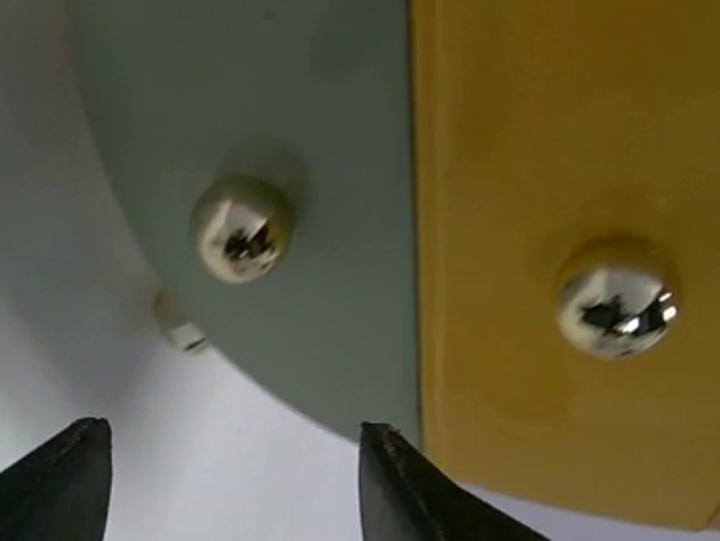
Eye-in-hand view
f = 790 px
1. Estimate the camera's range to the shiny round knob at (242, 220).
6 inches.
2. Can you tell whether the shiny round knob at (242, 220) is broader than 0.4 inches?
Yep.
